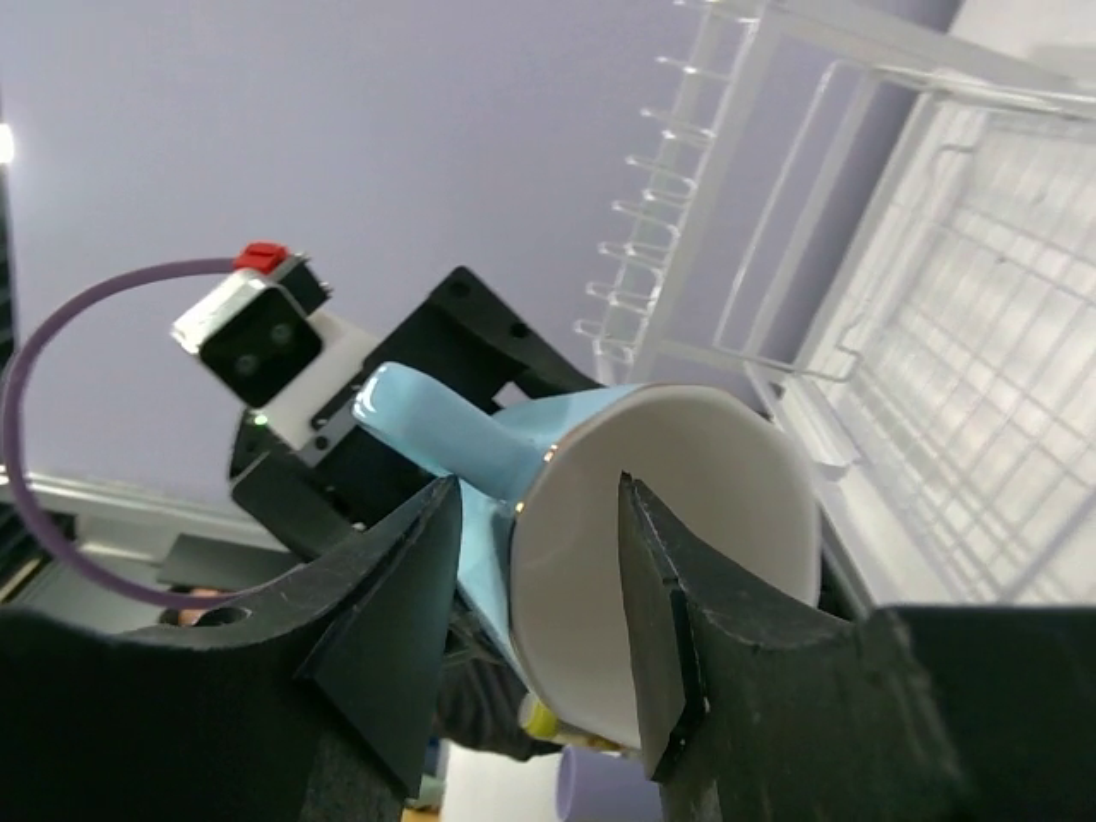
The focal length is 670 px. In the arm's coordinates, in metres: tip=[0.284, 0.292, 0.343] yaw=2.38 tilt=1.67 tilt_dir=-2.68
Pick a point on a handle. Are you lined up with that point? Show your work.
Handle: pixel (416, 415)
Going straight down, the gripper lands: right of the picture
Gap right in the picture ≈ 0.011 m, ignoring height (the point only appears left of the landing spot because of the viewpoint)
Gap up in the picture ≈ 0.002 m
Picture right, in the arm's axes = (cos(yaw), sin(yaw)) = (cos(2.38), sin(2.38)) = (-0.724, 0.690)
Picture up, in the arm's axes = (-sin(yaw), cos(yaw)) = (-0.690, -0.724)
Move = gap right × picture right + gap up × picture up = 0.011 × (-0.724, 0.690) + 0.002 × (-0.690, -0.724) = (-0.009, 0.006) m
Target = tip + move = (0.284, 0.292) + (-0.009, 0.006) = (0.275, 0.298) m
Length of the move = √((-0.009)² + 0.006²) = 0.011 m
Lined up (within 0.02 m)? 0.011 < 0.02, so yes
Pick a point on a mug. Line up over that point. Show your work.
Mug: pixel (538, 466)
Going straight down, the gripper lands: right of the picture
Gap right in the picture ≈ 0.008 m, ignoring height (the point only appears left of the landing spot because of the viewpoint)
Gap up in the picture ≈ -0.002 m
Picture right, in the arm's axes = (cos(yaw), sin(yaw)) = (cos(2.38), sin(2.38)) = (-0.724, 0.690)
Picture up, in the arm's axes = (-sin(yaw), cos(yaw)) = (-0.690, -0.724)
Move = gap right × picture right + gap up × picture up = 0.008 × (-0.724, 0.690) + (-0.002) × (-0.690, -0.724) = (-0.004, 0.007) m
Target = tip + move = (0.284, 0.292) + (-0.004, 0.007) = (0.280, 0.299) m
Length of the move = √((-0.004)² + 0.007²) = 0.008 m
Lined up before the move (within 0.02 m)? 0.008 < 0.02, so yes
